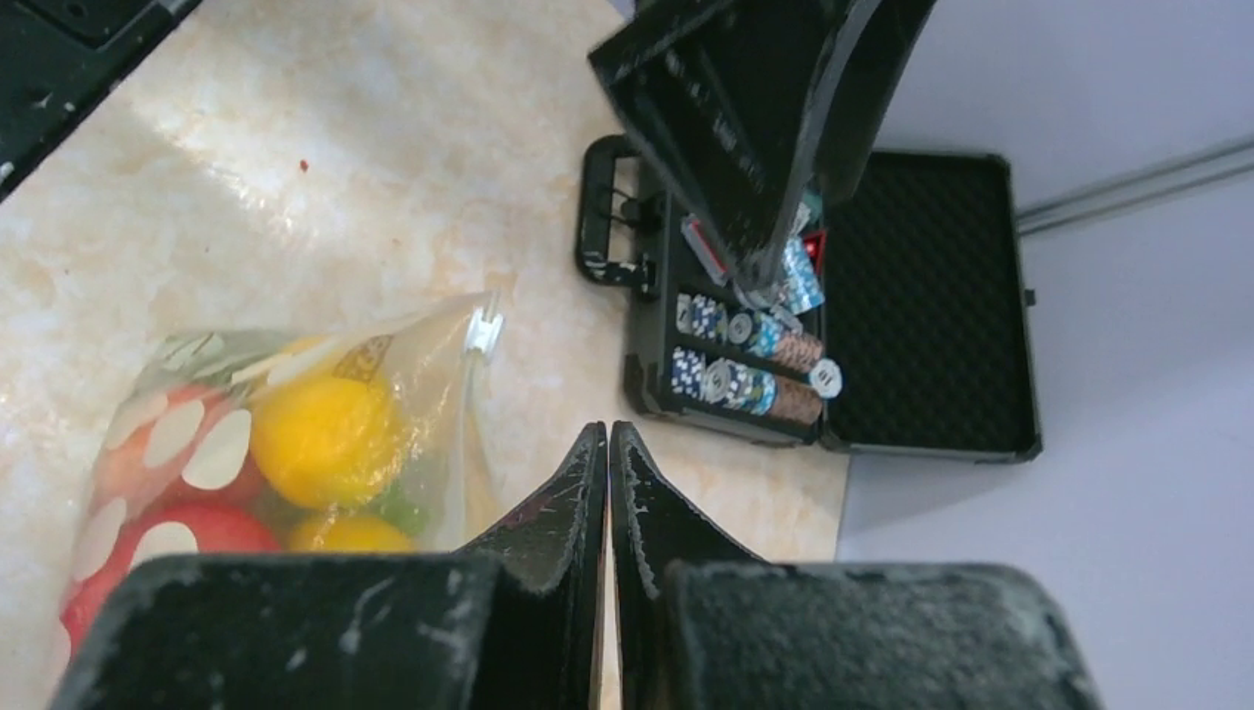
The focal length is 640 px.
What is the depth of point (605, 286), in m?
0.517
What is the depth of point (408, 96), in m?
0.454
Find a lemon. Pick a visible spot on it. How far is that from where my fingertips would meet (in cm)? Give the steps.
Where the fingertips would meet: at (610, 447), depth ≈ 14.9 cm
Lemon: at (351, 533), depth ≈ 22.1 cm
Forward = object depth - fingertip depth = 22.1 - 14.9 = 7.2 cm
Right of the fingertips ≈ -9.2 cm
Down from the fingertips ≈ 4.0 cm
Straight-line distance = sqrt(forward^2 + right^2 + down^2) = sqrt(7.2^2 + (-9.2)^2 + 4.0^2) = 12.3 cm
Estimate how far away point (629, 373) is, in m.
0.522
